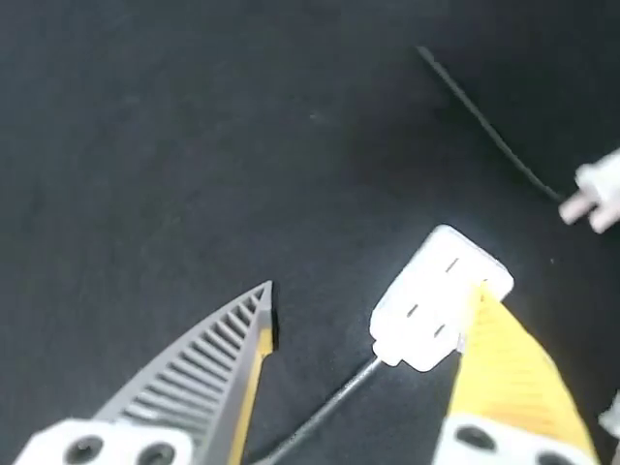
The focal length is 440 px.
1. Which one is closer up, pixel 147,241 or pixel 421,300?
Pixel 421,300.
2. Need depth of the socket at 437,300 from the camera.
154 mm.
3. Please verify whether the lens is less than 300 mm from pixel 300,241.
Yes.
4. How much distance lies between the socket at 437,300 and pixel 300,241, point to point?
58 mm.
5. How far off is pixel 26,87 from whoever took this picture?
192 mm.
